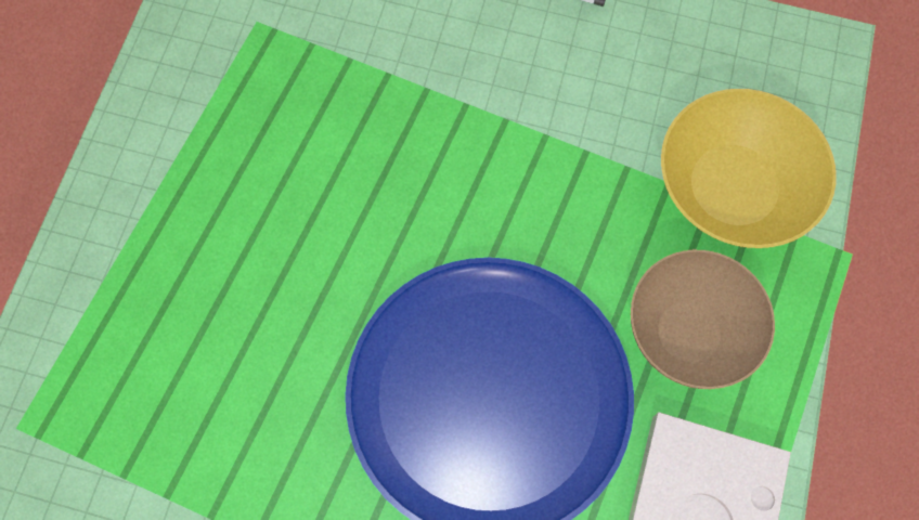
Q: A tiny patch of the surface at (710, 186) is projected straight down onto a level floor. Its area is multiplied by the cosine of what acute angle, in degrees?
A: 0
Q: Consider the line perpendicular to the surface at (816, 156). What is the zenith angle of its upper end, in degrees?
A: 54
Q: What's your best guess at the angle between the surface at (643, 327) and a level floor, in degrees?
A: 51
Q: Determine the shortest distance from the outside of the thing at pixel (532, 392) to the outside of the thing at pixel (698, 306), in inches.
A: 0.6
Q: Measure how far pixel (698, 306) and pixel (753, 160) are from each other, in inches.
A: 6.3
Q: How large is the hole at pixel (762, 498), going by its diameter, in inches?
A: 0.8
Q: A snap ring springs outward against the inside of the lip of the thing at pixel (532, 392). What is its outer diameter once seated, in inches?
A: 9.4
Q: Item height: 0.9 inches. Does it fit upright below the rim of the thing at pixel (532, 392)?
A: no
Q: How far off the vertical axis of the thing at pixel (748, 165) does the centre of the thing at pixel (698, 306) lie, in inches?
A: 6.1
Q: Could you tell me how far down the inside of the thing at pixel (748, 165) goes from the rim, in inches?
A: 1.6
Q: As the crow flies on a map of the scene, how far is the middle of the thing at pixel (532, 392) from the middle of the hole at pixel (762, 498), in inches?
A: 9.5
